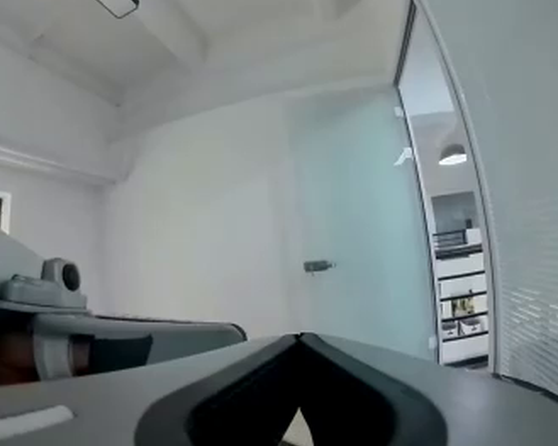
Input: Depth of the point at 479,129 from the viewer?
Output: ~730 mm
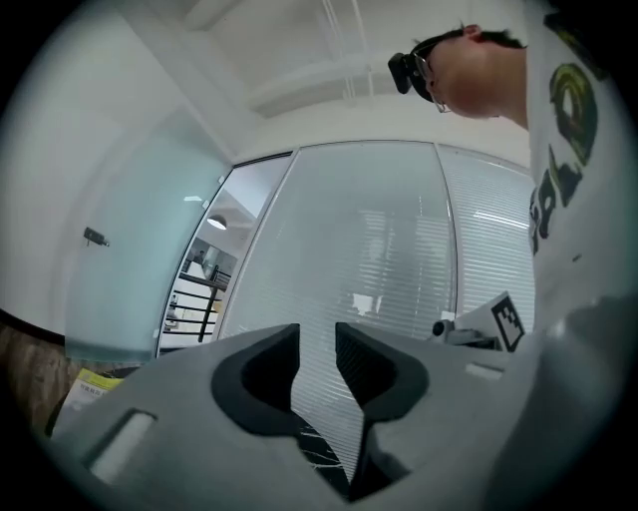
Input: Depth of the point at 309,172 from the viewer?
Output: ~1031 mm
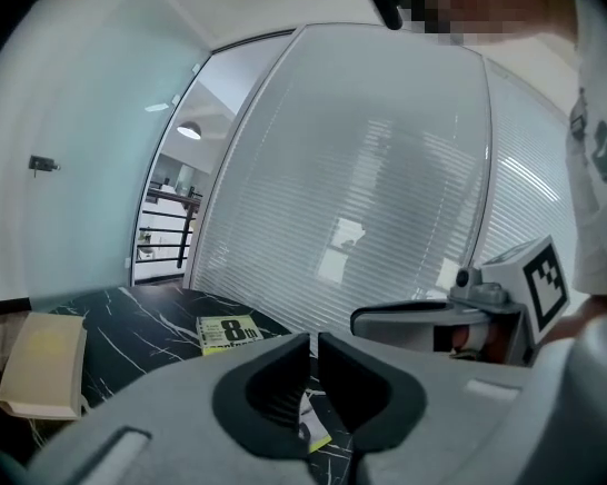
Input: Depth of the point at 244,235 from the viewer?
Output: ~705 mm
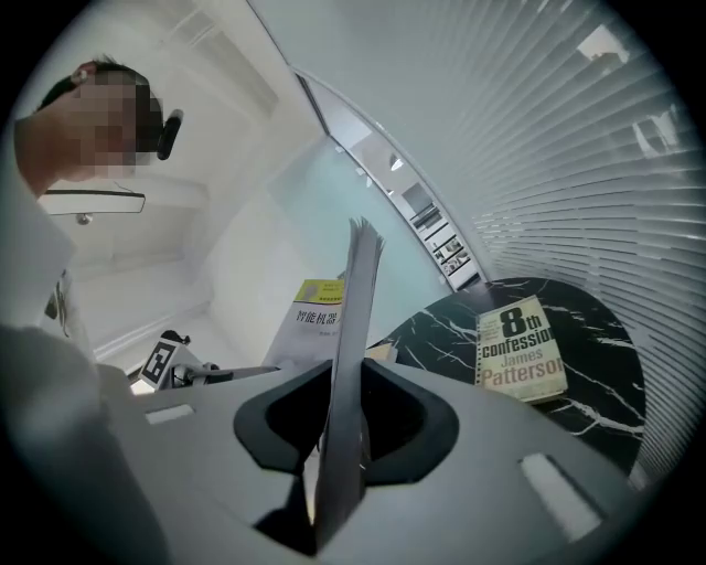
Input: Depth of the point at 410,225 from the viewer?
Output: ~1618 mm
